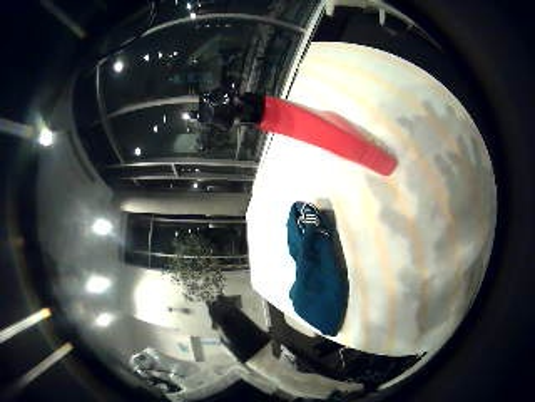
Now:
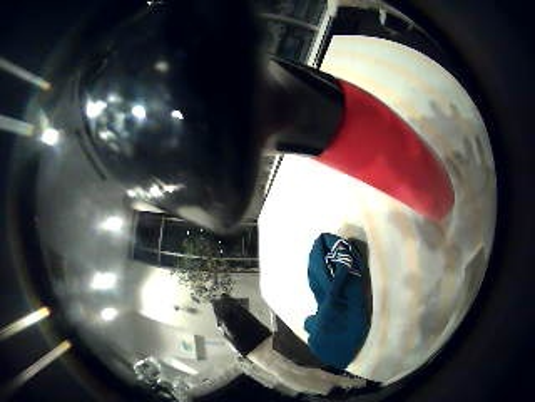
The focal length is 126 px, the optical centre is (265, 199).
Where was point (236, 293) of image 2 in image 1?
[228, 291]
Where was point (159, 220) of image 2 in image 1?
[148, 221]
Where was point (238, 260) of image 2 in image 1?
[228, 258]
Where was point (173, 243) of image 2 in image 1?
[163, 244]
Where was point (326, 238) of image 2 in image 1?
[298, 205]
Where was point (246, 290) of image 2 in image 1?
[238, 287]
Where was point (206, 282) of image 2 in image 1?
[198, 280]
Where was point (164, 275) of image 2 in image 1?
[157, 277]
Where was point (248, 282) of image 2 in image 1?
[239, 279]
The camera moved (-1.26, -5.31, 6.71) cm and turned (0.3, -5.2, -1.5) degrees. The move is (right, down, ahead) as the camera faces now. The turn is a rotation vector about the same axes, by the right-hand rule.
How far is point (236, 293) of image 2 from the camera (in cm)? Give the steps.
Match in image 1: (228, 291)
Lens distortion: too large to triangulate
Depth by eye ≈ 269.3 cm
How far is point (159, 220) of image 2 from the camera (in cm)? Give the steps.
Match in image 1: (148, 221)
Lens distortion: too large to triangulate
Depth by eye ≈ 330.8 cm
